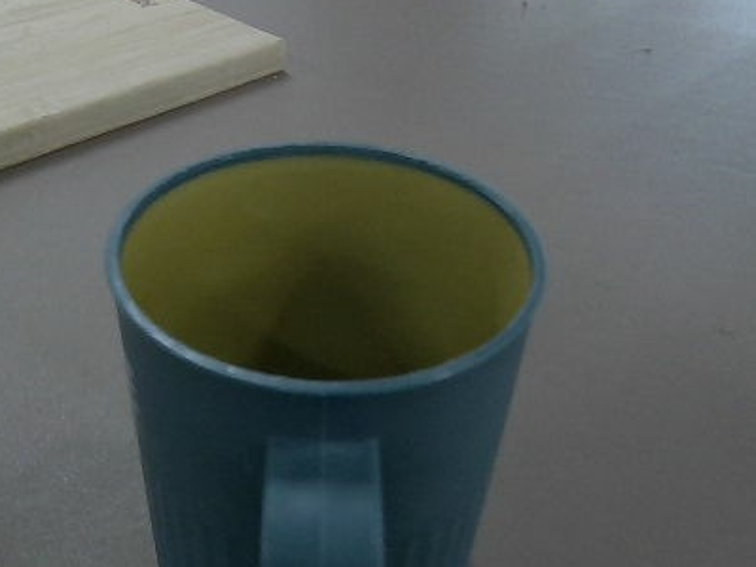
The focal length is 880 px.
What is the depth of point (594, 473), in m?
0.255
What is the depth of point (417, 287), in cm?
20.4
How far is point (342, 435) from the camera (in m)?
0.138
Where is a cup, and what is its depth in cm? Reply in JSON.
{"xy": [328, 300], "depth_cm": 21.7}
